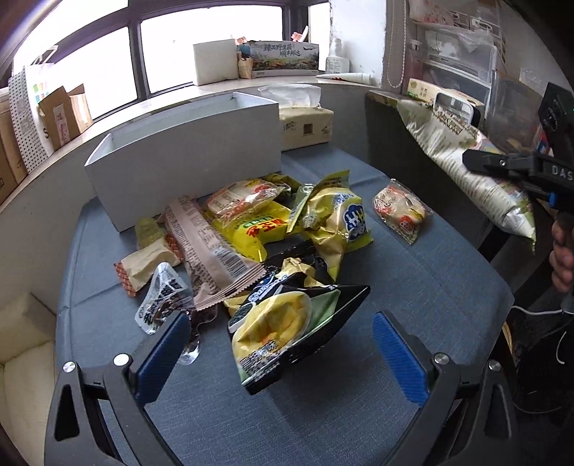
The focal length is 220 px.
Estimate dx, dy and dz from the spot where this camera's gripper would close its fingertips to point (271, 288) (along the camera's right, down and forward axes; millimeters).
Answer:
(-8, -7, 20)

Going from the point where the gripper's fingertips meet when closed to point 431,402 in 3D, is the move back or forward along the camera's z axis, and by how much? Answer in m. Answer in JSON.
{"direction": "back", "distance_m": 0.088}

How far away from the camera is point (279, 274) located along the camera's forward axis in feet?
0.538

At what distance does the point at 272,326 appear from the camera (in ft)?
0.434

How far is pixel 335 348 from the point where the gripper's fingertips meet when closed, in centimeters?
7.7

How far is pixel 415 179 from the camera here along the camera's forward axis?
41.51 inches

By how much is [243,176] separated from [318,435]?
341 millimetres

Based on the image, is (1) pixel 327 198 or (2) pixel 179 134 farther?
(2) pixel 179 134

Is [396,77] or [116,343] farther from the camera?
[396,77]

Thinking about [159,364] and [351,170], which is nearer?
[159,364]

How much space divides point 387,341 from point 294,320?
0.060 m

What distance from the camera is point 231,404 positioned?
5.42 inches

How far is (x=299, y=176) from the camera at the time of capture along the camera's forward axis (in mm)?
347

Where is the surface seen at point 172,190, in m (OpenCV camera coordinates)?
(-0.159, -0.083, 0.280)

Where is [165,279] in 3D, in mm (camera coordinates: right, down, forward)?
(-117, 30, 196)

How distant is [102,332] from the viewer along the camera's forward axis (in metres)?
0.167

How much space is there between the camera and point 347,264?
22.8 cm

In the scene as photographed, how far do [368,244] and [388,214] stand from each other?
55 mm

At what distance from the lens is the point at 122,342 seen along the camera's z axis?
16.3 centimetres

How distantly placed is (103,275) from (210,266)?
0.171 meters

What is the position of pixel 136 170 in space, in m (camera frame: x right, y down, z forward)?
(-0.194, -0.103, 0.230)

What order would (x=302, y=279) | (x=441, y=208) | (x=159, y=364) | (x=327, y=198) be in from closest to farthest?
(x=159, y=364)
(x=302, y=279)
(x=327, y=198)
(x=441, y=208)

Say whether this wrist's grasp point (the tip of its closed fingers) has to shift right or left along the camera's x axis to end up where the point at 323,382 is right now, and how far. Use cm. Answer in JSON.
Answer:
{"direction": "right", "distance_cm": 3.2}

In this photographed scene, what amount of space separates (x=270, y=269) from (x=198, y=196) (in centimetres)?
18.8

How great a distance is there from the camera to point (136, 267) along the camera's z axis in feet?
0.666

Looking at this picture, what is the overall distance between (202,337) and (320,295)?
113mm

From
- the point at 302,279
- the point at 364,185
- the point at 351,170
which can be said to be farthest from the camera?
the point at 351,170
